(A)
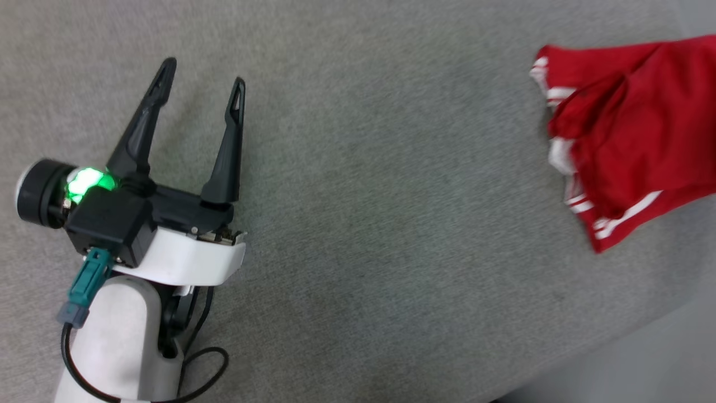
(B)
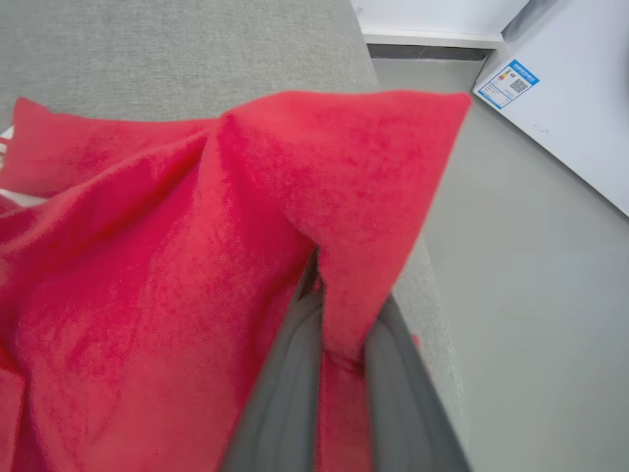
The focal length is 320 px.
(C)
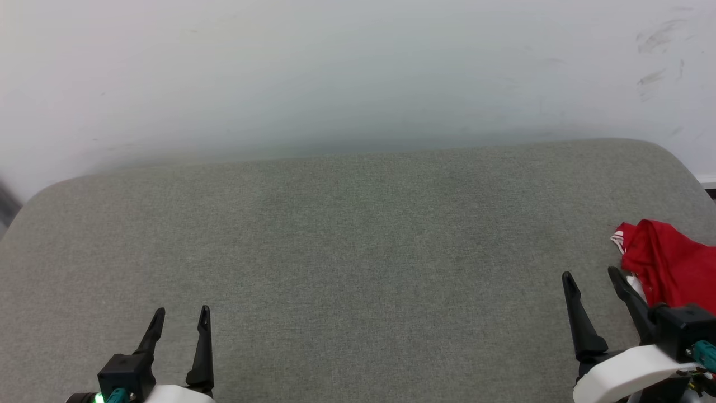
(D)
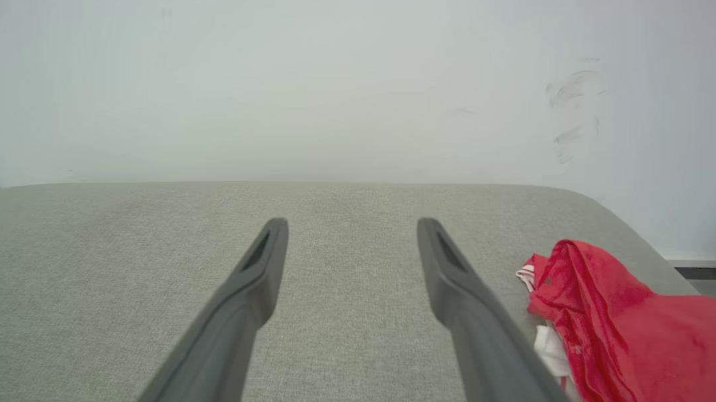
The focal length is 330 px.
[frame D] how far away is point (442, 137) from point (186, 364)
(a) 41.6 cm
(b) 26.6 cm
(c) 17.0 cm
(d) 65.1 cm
(d)
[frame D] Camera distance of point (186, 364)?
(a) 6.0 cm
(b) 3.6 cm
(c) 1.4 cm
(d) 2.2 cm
(a)
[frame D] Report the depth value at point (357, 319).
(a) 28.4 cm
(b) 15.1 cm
(a)
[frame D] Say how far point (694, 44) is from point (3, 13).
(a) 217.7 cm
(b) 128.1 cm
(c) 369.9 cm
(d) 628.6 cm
(b)
